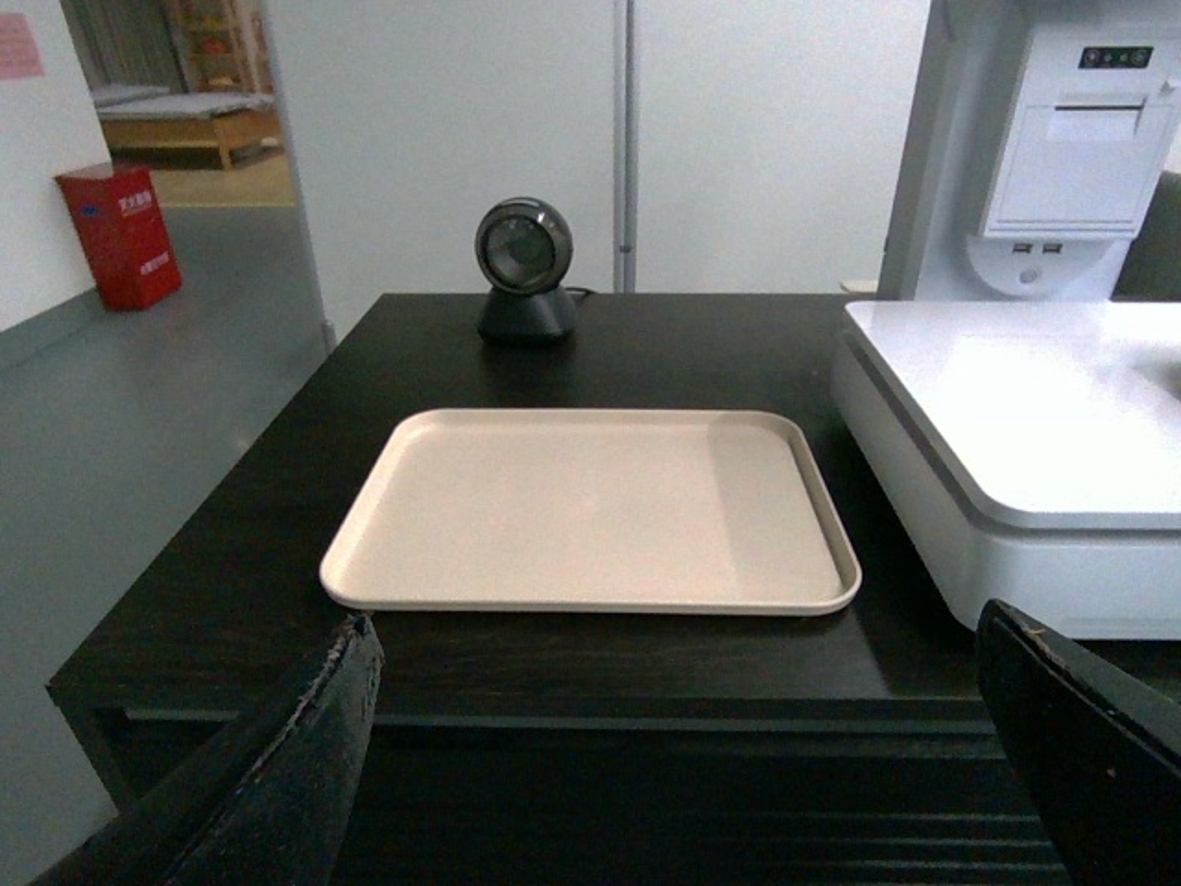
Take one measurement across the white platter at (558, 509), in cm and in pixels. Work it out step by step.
Actual size ≈ 30.3 cm
Edges: (354, 506), (835, 514)
Apparent size = √((835 − 354)² + (514 − 506)²) = 481 px
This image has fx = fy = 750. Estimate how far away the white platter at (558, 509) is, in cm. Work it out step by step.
Distance from the camera = focal length × actual size ÷ apparent size = 750 × 30.3 ÷ 481 = 47.2 cm
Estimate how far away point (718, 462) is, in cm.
53.2
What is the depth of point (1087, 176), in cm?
55.9
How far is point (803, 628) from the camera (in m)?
0.393
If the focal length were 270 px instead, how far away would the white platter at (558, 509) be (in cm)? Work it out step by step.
Distance from the camera = focal length × actual size ÷ apparent size = 270 × 30.3 ÷ 481 = 17.0 cm
